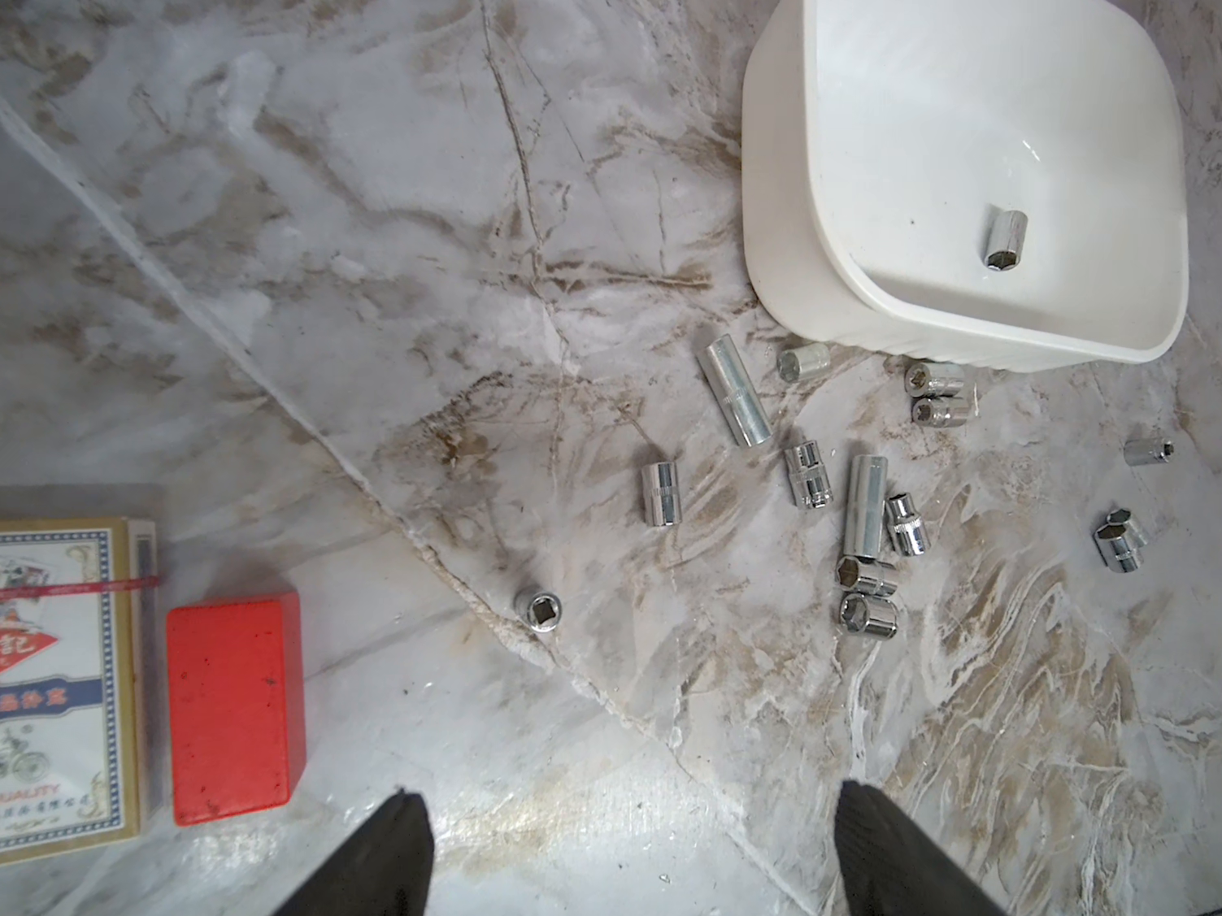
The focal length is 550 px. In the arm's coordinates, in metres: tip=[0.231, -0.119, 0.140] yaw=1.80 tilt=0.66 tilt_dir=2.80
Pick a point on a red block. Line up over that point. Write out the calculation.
Red block: pixel (234, 644)
Spot straight below the gripper: (506, 670)
Error right in the picture ~ -0.083 m
Error up in the picture ~ 0.018 m
Picture right, in the arm's axes = (cos(yaw), sin(yaw)) = (cos(1.80), sin(1.80)) = (-0.227, 0.974)
Picture up, in the arm's axes = (-sin(yaw), cos(yaw)) = (-0.974, -0.227)
Move = error right * picture right + error up * picture up = -0.083 * (-0.227, 0.974) + 0.018 * (-0.974, -0.227) = (0.001, -0.085) m
Target = tip + move = (0.231, -0.119) + (0.001, -0.085) = (0.232, -0.204) m
Distance to move = sqrt(0.001**2 + (-0.085)**2) = 0.085 m
Lined up before the move (within 0.02 m)? 0.085 >= 0.02, so no
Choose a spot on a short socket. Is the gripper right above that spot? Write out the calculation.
Short socket: pixel (868, 614)
Spot straight below the gripper: (506, 670)
Error right in the picture ~ 0.167 m
Error up in the picture ~ 0.015 m
Picture right, in the arm's axes = (cos(yaw), sin(yaw)) = (cos(1.80), sin(1.80)) = (-0.227, 0.974)
Picture up, in the arm's axes = (-sin(yaw), cos(yaw)) = (-0.974, -0.227)
Move = error right * picture right + error up * picture up = 0.167 * (-0.227, 0.974) + 0.015 * (-0.974, -0.227) = (-0.053, 0.159) m
Target = tip + move = (0.231, -0.119) + (-0.053, 0.159) = (0.178, 0.040) m
Distance to move = sqrt((-0.053)**2 + 0.159**2) = 0.168 m
Lined up (within 0.02 m)? 0.168 >= 0.02, so no
